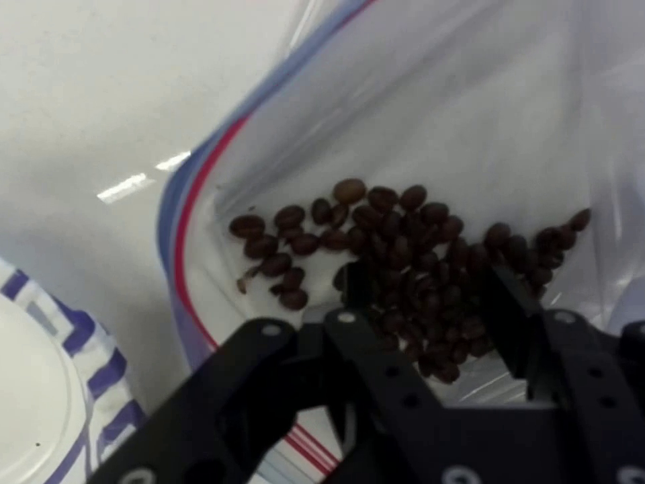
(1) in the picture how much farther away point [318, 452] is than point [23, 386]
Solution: 0.035 m
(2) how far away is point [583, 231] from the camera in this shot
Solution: 0.182 m
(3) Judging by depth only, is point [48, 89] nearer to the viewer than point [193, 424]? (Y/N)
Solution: N
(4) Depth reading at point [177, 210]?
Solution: 0.155 m
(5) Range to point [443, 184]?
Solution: 0.167 m
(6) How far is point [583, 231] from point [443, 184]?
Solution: 0.061 m
